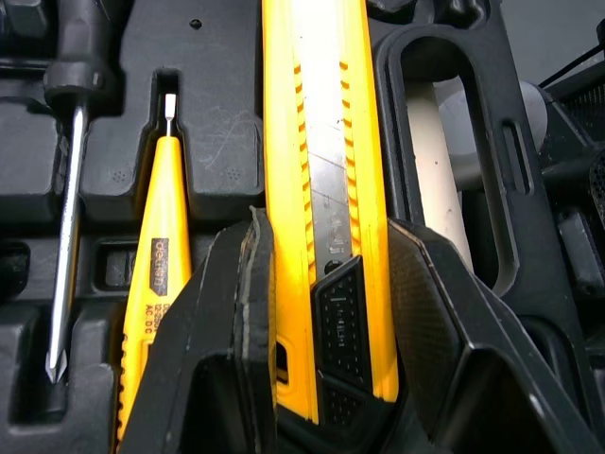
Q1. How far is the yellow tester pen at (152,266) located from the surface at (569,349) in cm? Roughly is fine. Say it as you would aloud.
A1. Twelve centimetres

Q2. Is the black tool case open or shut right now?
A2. The tool case is open.

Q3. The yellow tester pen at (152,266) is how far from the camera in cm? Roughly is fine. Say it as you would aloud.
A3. Ten centimetres

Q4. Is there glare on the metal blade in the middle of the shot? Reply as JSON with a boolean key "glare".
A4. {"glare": true}

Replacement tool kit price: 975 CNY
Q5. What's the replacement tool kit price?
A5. The replacement tool kit costs 975 CNY.

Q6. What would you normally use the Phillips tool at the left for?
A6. It's normally used for driving or removing cross-head screws.

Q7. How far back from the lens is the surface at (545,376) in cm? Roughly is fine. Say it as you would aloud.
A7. Five centimetres

